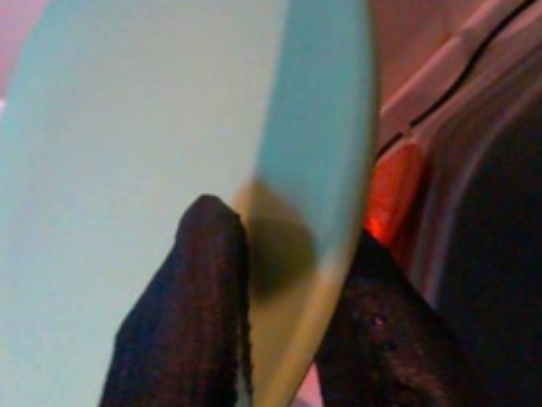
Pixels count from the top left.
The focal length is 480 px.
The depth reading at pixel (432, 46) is 0.434 m.
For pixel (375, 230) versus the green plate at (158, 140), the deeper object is pixel (375, 230).
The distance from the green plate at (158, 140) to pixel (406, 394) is 0.109 m.
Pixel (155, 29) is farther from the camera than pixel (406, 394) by 0.097 m.
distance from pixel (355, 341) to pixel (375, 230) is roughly 0.276 m
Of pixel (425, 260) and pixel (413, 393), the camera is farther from pixel (425, 260).
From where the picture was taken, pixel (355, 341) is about 0.070 m away.
